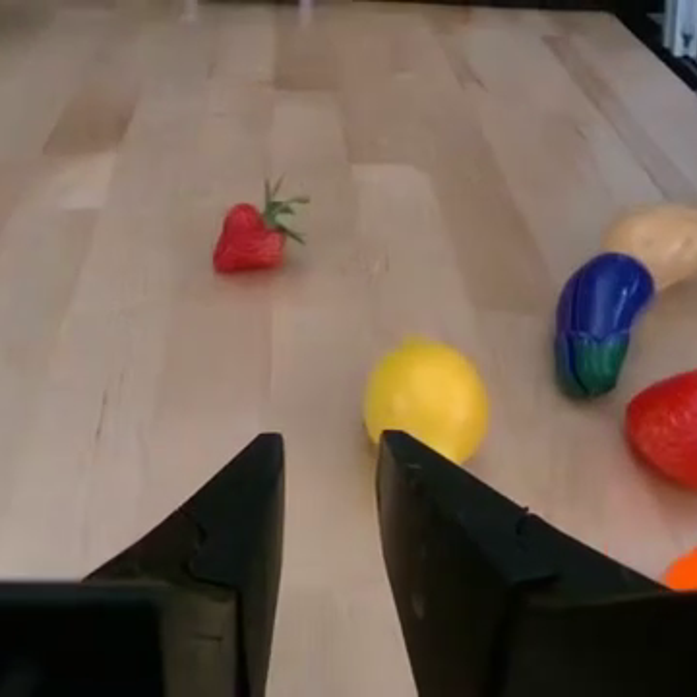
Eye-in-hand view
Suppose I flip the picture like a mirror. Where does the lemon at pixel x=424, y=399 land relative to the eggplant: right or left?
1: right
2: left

1

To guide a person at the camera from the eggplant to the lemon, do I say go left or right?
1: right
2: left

2

